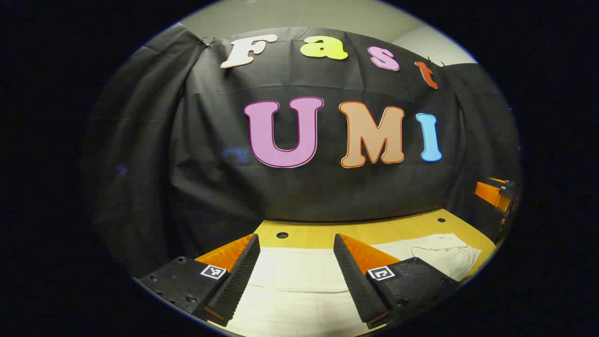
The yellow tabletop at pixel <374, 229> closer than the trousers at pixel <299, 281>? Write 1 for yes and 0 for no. 0
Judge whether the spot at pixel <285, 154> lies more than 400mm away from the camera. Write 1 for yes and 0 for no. 1
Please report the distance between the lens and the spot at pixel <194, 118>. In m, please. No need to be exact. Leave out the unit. 0.56
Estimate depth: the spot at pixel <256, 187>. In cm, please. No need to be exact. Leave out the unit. 65
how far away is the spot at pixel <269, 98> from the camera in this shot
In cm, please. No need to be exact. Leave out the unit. 55
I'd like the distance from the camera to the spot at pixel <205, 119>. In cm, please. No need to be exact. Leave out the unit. 57
